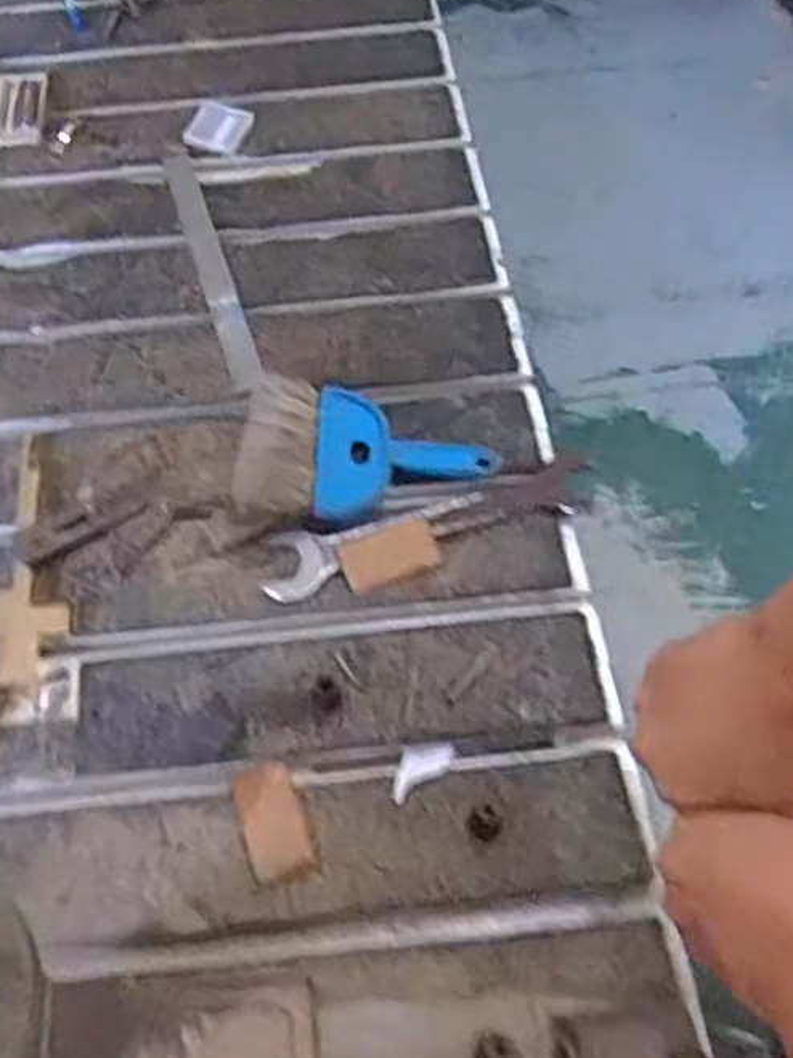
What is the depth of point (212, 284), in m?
0.853
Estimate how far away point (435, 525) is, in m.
0.702
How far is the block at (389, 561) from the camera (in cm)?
69.1
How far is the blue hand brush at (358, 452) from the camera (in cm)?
71.6
